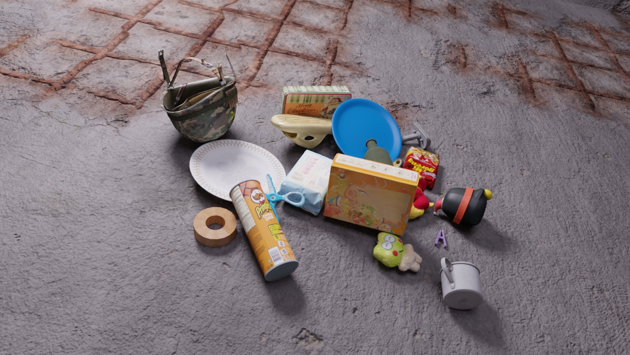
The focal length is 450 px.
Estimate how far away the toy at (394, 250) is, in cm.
101.9
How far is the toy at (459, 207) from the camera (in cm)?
113.4
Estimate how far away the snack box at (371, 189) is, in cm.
104.8
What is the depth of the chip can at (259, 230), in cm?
97.0
